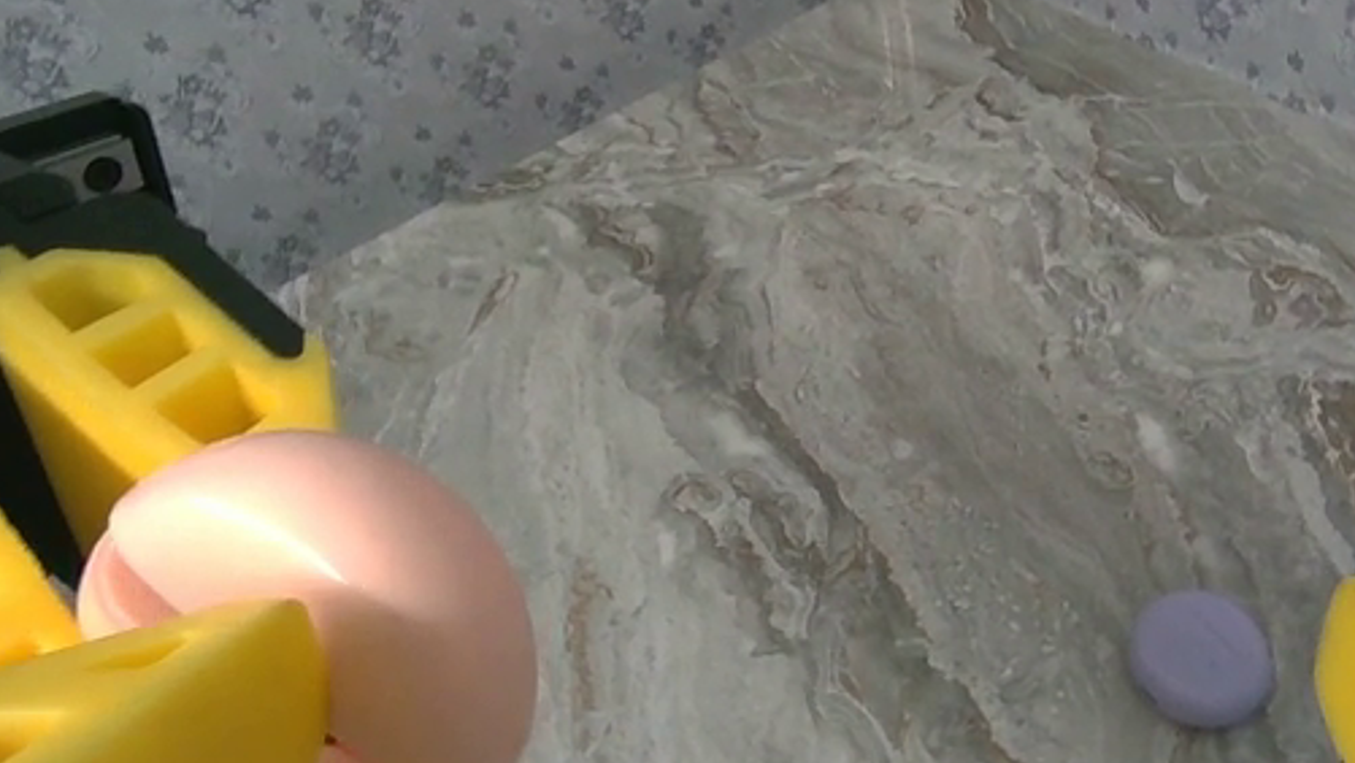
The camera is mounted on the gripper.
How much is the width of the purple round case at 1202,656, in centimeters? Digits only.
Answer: 5.0
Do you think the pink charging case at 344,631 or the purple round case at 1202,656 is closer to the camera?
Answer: pink charging case
